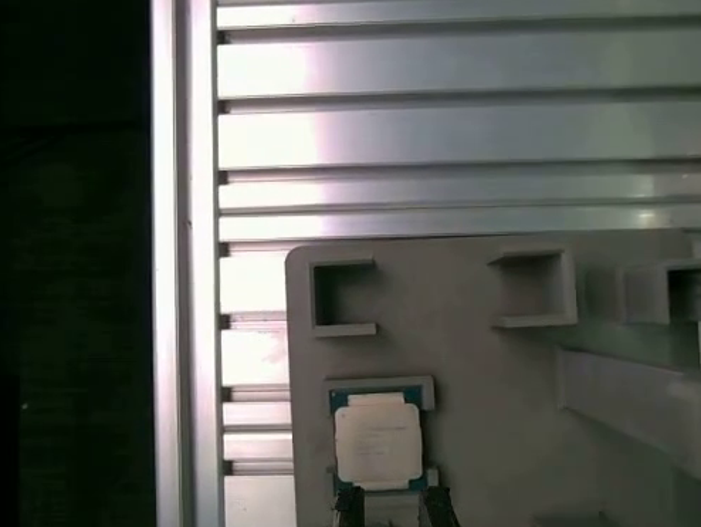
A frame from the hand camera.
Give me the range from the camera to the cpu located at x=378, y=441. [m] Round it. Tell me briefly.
Measured from the camera, the cpu located at x=378, y=441 is 0.28 metres away.
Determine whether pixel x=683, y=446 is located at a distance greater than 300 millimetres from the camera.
Nope.
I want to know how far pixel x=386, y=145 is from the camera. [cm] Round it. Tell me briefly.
The distance from the camera to pixel x=386, y=145 is 31 centimetres.
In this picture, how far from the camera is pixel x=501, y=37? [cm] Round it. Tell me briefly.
The z-distance from the camera to pixel x=501, y=37 is 31 centimetres.
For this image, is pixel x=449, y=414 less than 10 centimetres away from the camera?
Nope.
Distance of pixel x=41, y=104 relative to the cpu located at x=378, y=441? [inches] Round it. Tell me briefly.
Straight-line distance, the cpu located at x=378, y=441 to pixel x=41, y=104: 47 inches.
